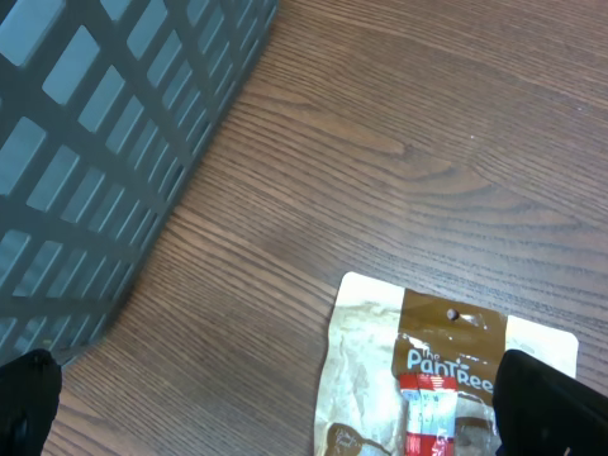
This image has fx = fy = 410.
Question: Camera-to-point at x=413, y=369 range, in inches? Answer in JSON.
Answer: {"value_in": 10.5}

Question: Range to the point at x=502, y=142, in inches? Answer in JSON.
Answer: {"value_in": 12.6}

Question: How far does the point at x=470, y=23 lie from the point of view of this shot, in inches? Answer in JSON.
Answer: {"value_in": 13.5}

